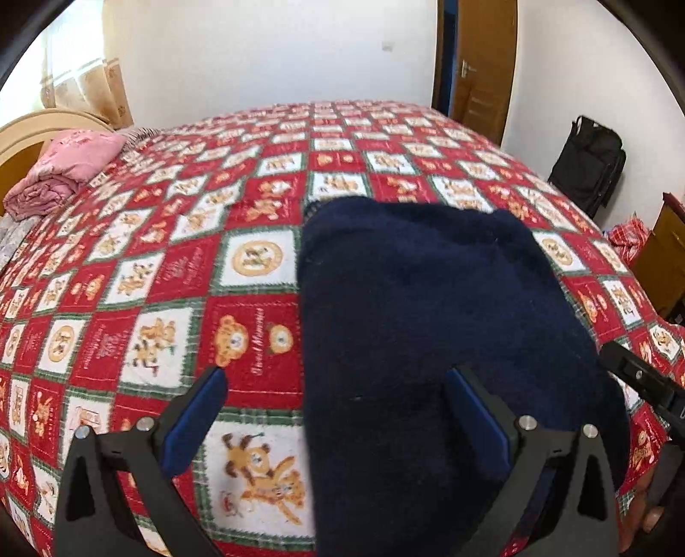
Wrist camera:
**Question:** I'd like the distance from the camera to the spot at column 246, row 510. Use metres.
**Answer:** I'd say 0.110 metres.

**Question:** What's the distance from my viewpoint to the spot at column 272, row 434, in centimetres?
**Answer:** The spot at column 272, row 434 sits about 14.3 centimetres away.

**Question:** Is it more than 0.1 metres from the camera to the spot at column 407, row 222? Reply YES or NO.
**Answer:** YES

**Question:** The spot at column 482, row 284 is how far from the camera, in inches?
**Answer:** 6.2 inches or so.

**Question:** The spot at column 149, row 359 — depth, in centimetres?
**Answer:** Maybe 17.4 centimetres.

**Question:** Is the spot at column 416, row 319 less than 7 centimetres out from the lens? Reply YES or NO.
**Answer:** NO

